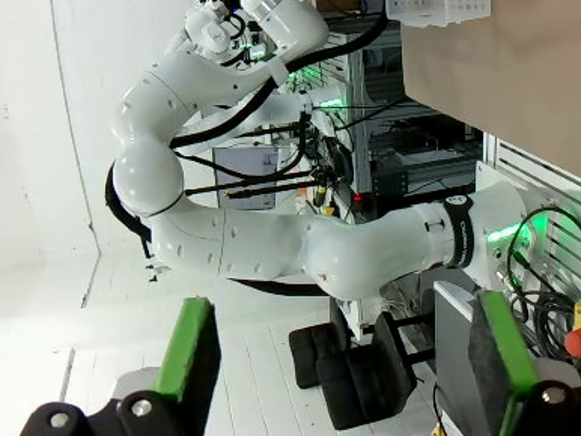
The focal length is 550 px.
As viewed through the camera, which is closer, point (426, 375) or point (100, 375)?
point (426, 375)

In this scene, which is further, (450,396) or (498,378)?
(450,396)

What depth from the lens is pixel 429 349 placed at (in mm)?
2689

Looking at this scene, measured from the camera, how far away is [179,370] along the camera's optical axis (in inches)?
4.45

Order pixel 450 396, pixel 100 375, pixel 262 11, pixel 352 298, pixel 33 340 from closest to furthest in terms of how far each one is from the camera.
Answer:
pixel 352 298, pixel 262 11, pixel 450 396, pixel 100 375, pixel 33 340

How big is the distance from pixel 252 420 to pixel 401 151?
5.155 ft

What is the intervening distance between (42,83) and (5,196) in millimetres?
902

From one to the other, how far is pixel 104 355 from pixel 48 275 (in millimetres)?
1045

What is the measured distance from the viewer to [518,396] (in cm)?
9.9

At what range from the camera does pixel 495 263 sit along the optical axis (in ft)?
2.92

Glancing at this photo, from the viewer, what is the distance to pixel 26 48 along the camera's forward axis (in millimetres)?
3360

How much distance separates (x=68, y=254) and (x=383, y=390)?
264.1cm

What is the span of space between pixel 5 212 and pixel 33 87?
978 millimetres

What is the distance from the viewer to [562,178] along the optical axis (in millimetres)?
790

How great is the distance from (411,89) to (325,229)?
0.35m

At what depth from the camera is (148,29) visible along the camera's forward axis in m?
3.50

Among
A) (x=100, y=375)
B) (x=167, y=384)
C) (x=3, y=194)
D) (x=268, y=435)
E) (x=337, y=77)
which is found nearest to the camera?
(x=167, y=384)

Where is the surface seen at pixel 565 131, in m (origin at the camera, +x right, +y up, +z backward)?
(0.313, 0.095, -0.563)

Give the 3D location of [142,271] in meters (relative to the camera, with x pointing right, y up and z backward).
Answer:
(-1.090, -0.402, -3.921)

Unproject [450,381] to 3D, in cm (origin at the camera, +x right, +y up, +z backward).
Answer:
(36.9, -38.8, -120.7)

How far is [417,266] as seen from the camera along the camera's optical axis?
2.879ft

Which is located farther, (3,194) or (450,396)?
(3,194)

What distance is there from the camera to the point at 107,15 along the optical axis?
341.0 centimetres
